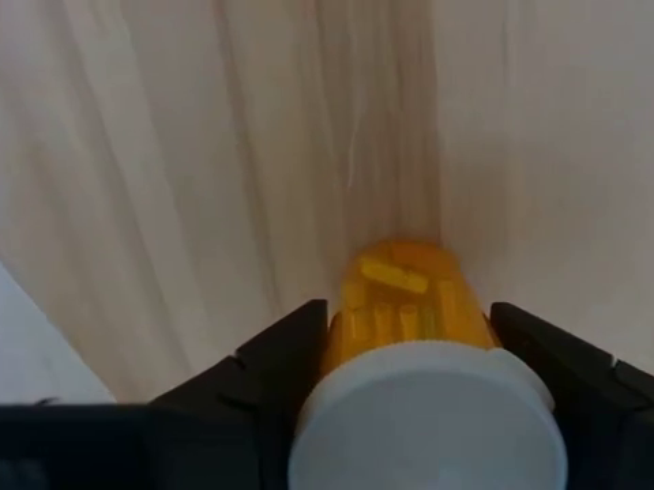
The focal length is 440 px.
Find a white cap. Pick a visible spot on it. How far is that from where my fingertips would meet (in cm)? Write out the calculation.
Where the fingertips would meet: at (417, 326), depth ≈ 11.0 cm
White cap: at (425, 417), depth ≈ 7.0 cm
Ahead = object depth - fingertip depth = 7.0 - 11.0 = -4.0 cm
Right of the fingertips ≈ -0.2 cm
Down from the fingertips ≈ 0.8 cm
Straight-line distance = sqrt(ahead^2 + right^2 + down^2) = sqrt((-4.0)^2 + (-0.2)^2 + 0.8^2) = 4.1 cm
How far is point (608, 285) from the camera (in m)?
0.13
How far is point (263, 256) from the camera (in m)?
0.13
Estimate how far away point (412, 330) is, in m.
0.09
